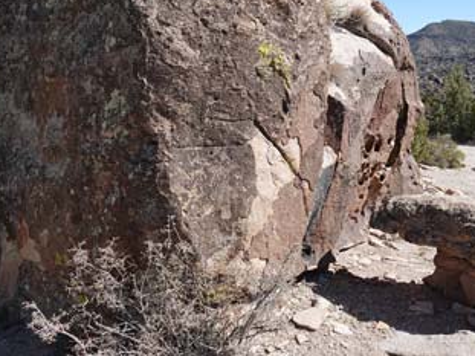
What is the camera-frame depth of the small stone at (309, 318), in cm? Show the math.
Edge pixels: (291, 319), (325, 318)
Physical size across the line of sight ≈ 21.7 cm
Apparent size = √((325 - 291)² + (319 - 318)²) = 34 px
Focal length ≈ 600 px
Distance from the camera = focal length × physical size / apparent size = 600 × 21.7 / 34 = 382.9 cm
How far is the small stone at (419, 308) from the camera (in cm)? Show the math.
Edge pixels: (408, 307), (434, 308)
Physical size across the line of sight ≈ 17.4 cm
Apparent size = √((434 - 408)² + (308 - 307)²) = 26 px
Distance from the camera = focal length × physical size / apparent size = 600 × 17.4 / 26 = 401.5 cm
